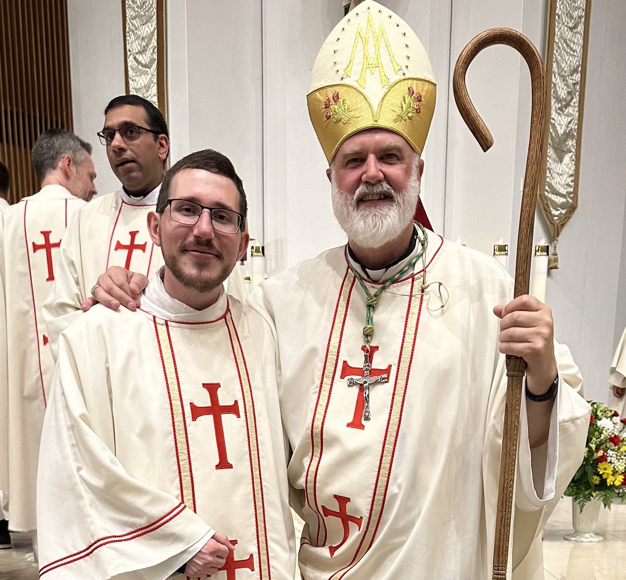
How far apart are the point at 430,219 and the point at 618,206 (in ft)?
6.39

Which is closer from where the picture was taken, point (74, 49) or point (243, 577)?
point (243, 577)

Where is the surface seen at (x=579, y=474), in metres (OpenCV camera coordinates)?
(1.70, 1.18, 4.27)

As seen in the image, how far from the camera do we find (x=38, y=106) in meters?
7.68

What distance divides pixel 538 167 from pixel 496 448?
806 mm

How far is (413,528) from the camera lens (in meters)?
1.93

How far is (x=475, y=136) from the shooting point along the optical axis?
1795 mm

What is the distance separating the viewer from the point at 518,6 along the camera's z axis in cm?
462

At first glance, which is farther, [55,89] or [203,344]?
[55,89]

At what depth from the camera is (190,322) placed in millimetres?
2055

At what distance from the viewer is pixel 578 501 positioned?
4.32m

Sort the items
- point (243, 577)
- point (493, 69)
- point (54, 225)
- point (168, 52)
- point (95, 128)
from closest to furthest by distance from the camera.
point (243, 577)
point (54, 225)
point (493, 69)
point (168, 52)
point (95, 128)

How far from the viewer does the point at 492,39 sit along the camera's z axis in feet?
5.70

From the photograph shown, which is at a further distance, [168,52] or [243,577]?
[168,52]

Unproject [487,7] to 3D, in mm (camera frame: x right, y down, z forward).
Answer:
(1265, -2050, 4859)

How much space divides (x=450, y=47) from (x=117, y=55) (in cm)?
360

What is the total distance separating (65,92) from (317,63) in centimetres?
631

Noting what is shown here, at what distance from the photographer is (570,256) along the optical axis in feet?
18.6

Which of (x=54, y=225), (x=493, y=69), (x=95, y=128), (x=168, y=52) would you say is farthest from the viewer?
(x=95, y=128)

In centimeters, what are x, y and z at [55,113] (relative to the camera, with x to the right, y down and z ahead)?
(-299, -204, 776)

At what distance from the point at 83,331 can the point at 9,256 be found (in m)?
2.31

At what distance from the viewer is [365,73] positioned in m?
2.24

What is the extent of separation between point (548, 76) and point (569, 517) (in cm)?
331
